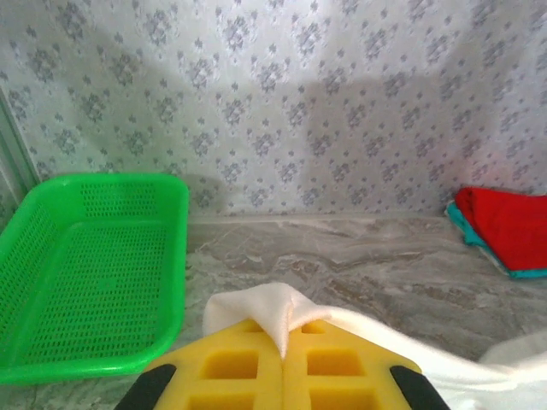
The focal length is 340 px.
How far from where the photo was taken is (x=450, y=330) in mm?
558

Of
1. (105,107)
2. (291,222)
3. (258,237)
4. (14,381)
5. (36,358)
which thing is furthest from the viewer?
(291,222)

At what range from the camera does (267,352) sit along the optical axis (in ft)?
0.22

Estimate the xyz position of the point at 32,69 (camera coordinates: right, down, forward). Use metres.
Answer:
(-0.371, -0.205, 0.501)

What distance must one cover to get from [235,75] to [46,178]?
401mm

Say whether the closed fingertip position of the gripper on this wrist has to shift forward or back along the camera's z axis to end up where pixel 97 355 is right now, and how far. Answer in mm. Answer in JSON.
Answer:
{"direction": "forward", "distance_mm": 367}

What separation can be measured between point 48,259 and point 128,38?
388 mm

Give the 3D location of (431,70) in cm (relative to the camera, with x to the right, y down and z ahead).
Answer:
(27.8, -24.5, 60.2)

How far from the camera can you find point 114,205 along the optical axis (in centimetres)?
63.8

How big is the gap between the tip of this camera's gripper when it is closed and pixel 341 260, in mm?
581

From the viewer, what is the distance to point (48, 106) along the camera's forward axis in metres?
0.54

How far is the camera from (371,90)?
0.61 m

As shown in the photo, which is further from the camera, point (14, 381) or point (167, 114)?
point (167, 114)

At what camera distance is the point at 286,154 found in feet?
2.19

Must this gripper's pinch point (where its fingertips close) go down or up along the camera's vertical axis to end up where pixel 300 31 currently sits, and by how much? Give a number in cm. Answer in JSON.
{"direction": "up", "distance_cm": 31.0}

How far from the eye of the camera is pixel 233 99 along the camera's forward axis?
0.58 m

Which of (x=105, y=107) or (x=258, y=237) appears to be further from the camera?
(x=258, y=237)

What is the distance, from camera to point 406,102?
63.6 cm

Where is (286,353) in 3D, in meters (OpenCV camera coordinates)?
(0.002, 0.030, 0.067)

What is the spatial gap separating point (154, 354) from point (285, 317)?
1.208ft

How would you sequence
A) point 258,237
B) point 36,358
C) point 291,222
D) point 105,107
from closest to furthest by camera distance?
point 36,358 < point 105,107 < point 258,237 < point 291,222

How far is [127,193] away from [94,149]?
96 millimetres

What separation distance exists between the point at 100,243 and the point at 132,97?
0.887 ft

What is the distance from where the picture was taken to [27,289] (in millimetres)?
509

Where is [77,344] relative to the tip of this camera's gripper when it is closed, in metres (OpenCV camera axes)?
(-0.284, 0.162, 0.375)

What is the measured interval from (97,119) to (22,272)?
0.27 metres

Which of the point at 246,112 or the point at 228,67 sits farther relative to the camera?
the point at 246,112
